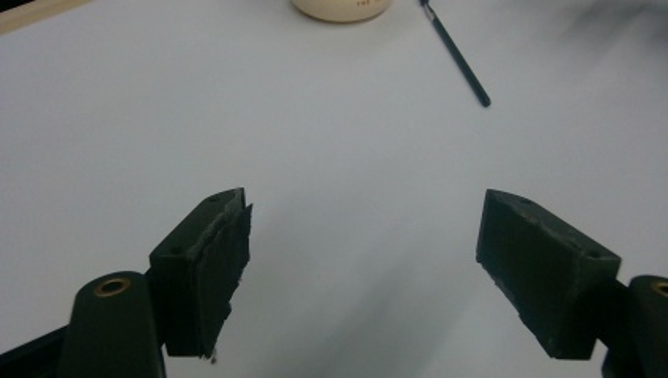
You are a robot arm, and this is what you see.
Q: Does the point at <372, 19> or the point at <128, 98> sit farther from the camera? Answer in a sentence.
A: In terms of distance to the camera, between the point at <372, 19> and the point at <128, 98> the larger belongs to the point at <372, 19>.
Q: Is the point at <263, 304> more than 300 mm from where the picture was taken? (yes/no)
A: no
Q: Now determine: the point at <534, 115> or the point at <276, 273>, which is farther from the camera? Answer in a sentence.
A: Of the point at <534, 115> and the point at <276, 273>, the more distant from the viewpoint is the point at <534, 115>.
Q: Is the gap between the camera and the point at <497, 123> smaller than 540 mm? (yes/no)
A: yes
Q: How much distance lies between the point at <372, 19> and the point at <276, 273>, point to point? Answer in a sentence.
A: Going straight from the point at <372, 19> to the point at <276, 273> covers 253 mm.
